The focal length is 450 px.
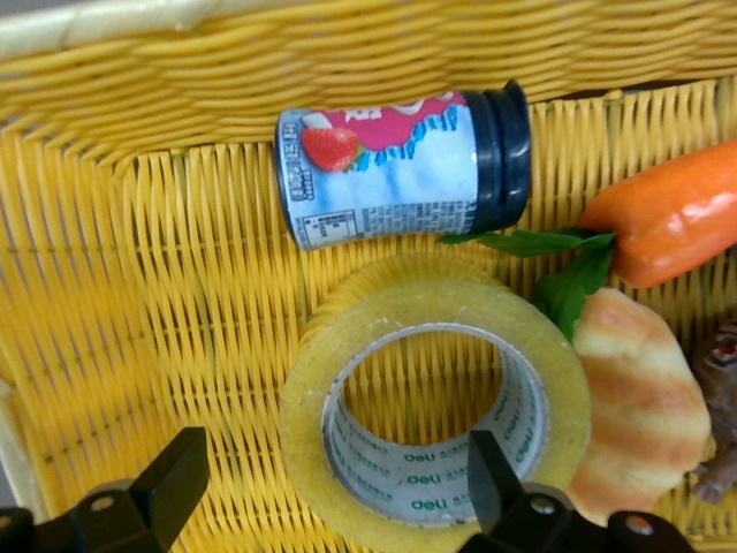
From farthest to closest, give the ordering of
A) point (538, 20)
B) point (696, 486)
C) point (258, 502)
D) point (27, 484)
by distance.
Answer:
point (258, 502) → point (696, 486) → point (27, 484) → point (538, 20)

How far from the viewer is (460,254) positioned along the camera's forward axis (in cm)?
19.3

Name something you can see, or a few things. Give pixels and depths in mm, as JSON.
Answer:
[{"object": "tape", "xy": [397, 303], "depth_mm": 150}, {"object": "orange carrot", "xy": [681, 226], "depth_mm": 153}, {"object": "striped croissant toy", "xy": [638, 403], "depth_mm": 174}, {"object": "yellow woven tray", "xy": [173, 69], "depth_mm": 132}, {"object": "small strawberry-label bottle", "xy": [397, 167], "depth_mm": 137}]

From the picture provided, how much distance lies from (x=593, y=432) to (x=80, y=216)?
0.23m

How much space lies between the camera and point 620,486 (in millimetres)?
183

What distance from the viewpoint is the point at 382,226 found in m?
0.15

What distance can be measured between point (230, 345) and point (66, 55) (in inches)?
4.87

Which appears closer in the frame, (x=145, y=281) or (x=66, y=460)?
(x=66, y=460)

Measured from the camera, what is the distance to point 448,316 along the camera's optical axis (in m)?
0.15

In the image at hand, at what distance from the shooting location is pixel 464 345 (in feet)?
0.67

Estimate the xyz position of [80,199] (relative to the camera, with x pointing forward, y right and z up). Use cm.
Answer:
(17.1, -11.3, 3.0)

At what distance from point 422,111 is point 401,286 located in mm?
56

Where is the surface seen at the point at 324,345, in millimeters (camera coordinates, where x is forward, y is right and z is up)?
(154, -16, -23)

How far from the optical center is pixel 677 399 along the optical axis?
0.17 m

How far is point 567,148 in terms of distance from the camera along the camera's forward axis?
0.18 meters

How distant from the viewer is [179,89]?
0.465ft

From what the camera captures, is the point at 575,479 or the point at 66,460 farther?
the point at 575,479

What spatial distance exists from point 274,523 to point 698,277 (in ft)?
0.76
